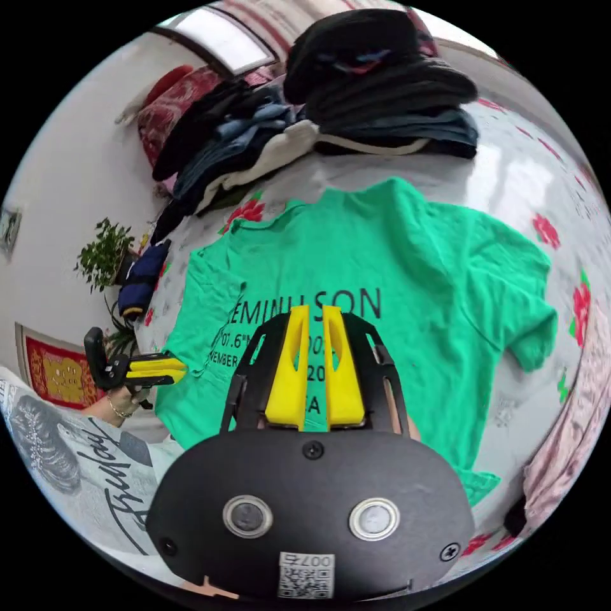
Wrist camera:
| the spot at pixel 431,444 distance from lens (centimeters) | 13.7 |
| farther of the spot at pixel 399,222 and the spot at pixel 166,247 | spot at pixel 166,247 |
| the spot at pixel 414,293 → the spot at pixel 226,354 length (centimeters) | 30.3 |
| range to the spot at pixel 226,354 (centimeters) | 29.0 |
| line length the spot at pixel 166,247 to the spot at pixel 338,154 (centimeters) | 77.1 |
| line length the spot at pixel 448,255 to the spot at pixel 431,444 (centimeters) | 21.8 |
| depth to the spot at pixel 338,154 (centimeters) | 33.3 |
